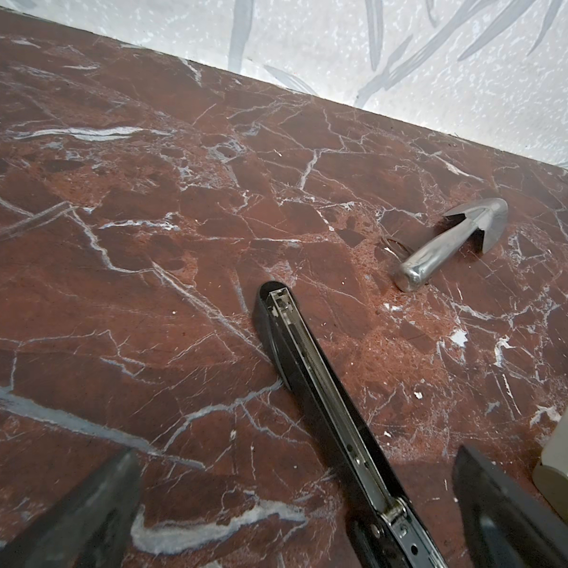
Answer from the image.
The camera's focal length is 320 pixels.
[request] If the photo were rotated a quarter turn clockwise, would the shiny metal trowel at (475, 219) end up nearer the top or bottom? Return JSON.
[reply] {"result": "bottom"}
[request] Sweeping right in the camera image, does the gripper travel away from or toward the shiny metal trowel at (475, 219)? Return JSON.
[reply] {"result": "toward"}
